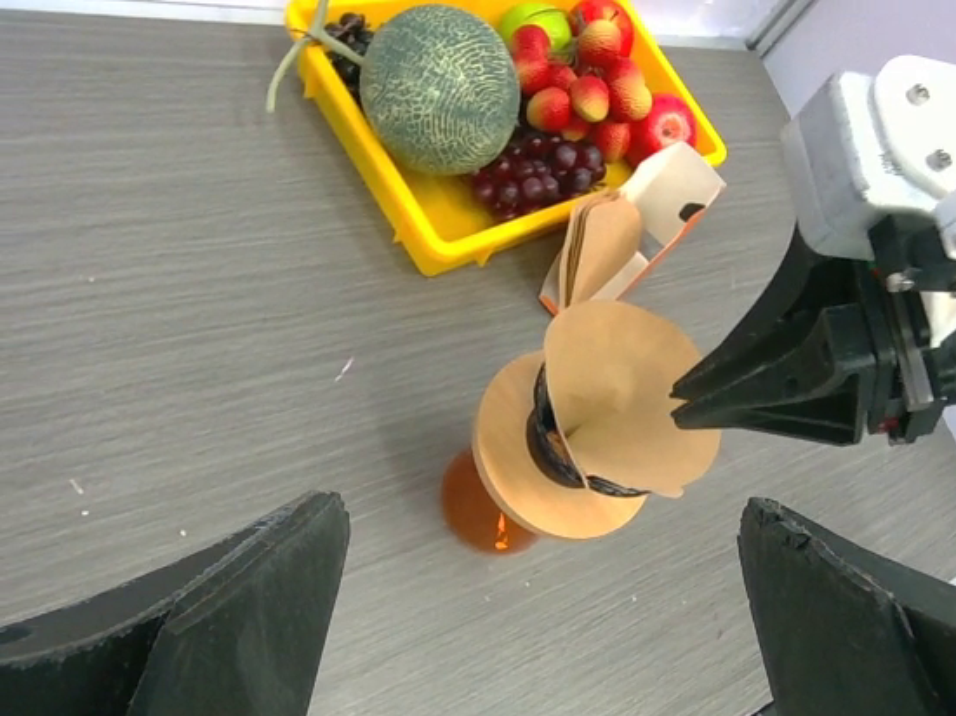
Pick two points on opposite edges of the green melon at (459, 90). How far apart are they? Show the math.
Real span ~ 11.7 cm
Edge pixels: (360, 90), (518, 90)
Span in the image = 518 - 360 = 158 px
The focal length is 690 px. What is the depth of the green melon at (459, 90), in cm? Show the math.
Depth = focal length * real span / span in the image = 690 * 11.7 / 158 = 51.1 cm
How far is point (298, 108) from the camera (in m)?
0.58
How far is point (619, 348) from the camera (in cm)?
38.7
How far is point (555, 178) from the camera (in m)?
0.61
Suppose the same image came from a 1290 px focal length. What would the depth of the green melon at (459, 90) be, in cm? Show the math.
Depth = focal length * real span / span in the image = 1290 * 11.7 / 158 = 95.5 cm
